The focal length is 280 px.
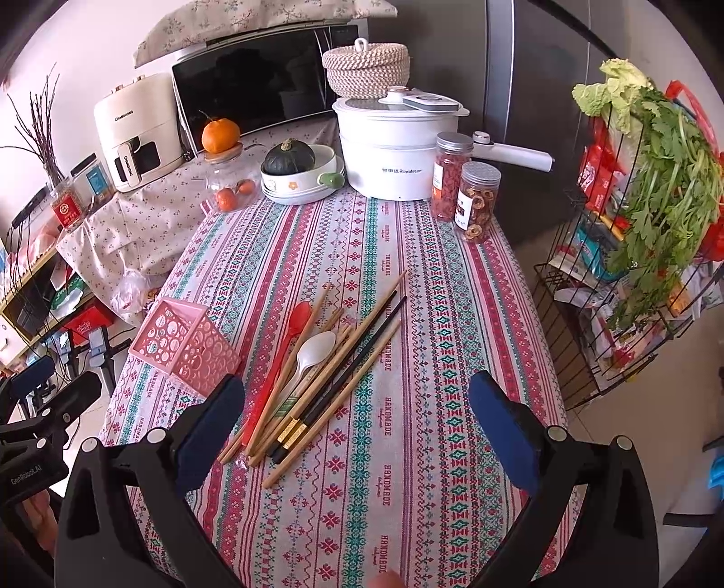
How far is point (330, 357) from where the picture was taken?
303mm

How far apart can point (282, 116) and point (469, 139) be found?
1.488 ft

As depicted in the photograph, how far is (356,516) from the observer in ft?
0.621

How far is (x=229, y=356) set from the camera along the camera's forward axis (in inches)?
11.18

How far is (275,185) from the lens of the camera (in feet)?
1.508

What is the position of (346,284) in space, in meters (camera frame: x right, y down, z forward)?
(-0.014, -0.020, 0.374)

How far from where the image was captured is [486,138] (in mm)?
412

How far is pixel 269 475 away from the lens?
21.6 centimetres

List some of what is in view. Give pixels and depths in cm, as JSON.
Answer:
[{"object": "tablecloth", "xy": [430, 407], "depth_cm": 25.5}, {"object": "chopsticks", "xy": [358, 344], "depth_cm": 30.8}]

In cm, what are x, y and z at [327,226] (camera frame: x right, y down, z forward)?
(-5.0, -12.1, 45.6)

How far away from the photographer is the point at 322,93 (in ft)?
1.788

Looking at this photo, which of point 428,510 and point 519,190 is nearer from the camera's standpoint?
point 428,510

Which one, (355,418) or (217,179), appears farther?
(217,179)

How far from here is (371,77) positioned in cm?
36.9

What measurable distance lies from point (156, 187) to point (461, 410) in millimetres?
792

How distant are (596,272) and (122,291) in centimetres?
102.5

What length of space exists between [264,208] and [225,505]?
19.71 inches

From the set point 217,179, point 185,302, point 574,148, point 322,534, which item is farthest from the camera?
point 574,148
